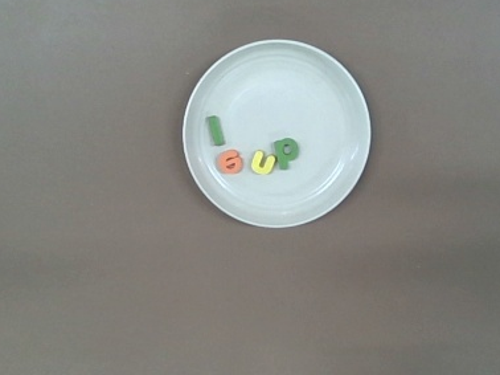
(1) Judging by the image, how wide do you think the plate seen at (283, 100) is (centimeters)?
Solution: about 19.7cm
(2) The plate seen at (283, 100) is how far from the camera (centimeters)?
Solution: about 54.8cm
